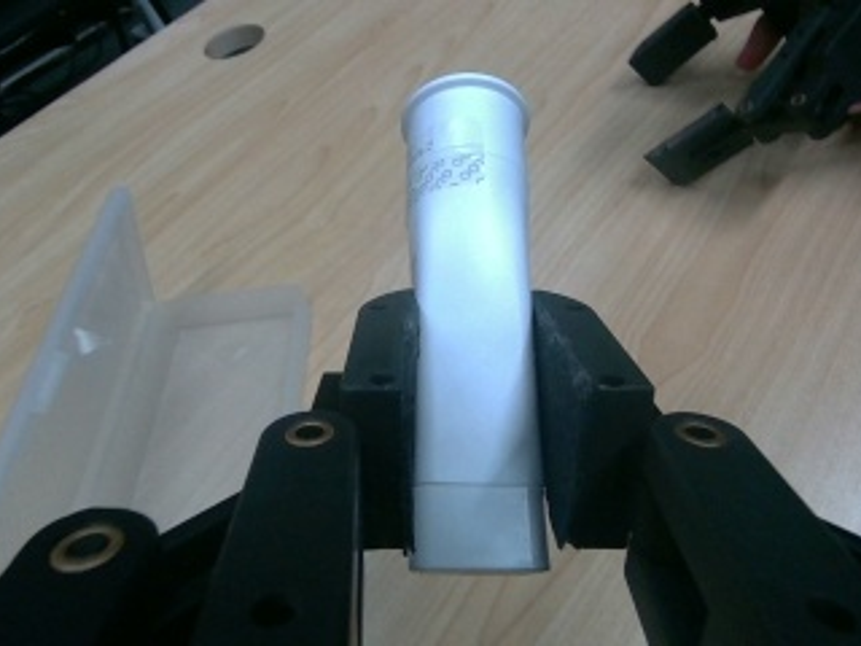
Compared to 4 centimetres, is the white tube at pixel (466,308) wider?
a. No b. Yes
a
